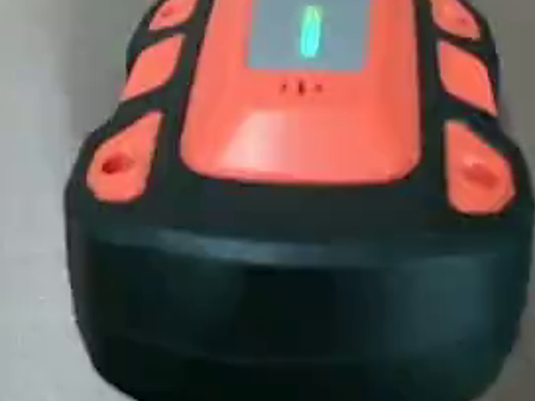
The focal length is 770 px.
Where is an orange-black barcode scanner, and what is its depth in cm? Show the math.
Position in the image: (301, 205)
Edge pixels: (75, 304), (522, 304)
Apparent size = 522 − 75 = 447 px
Physical size ≈ 6.1 cm
Distance = focal length × physical size ÷ apparent size = 770 × 6.1 ÷ 447 = 10.5 cm
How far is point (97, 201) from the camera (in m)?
0.10
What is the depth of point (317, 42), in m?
0.13
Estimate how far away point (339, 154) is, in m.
0.11
